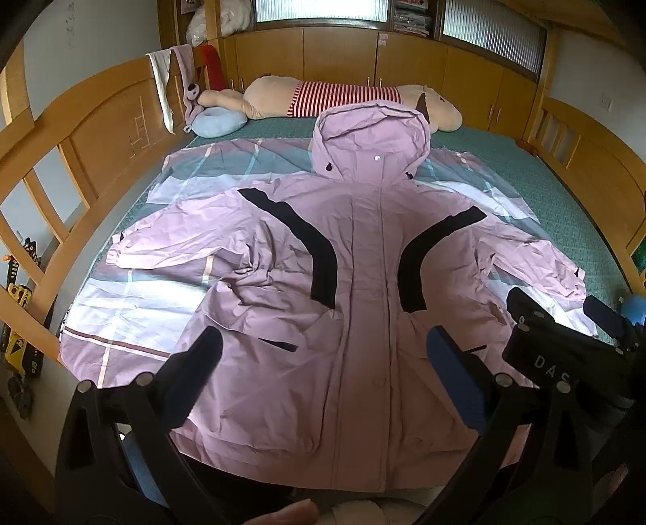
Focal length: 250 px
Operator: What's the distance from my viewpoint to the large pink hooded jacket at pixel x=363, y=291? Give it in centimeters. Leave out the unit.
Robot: 37.4
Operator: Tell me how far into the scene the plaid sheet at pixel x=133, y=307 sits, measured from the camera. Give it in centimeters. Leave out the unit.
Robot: 40.1
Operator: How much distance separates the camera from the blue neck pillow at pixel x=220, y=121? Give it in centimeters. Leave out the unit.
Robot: 88.1
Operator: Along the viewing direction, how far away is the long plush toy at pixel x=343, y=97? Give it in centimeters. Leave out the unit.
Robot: 99.2
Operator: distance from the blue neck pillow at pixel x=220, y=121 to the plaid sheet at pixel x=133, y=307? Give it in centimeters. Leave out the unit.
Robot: 84.0
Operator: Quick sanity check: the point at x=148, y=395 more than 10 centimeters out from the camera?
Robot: No
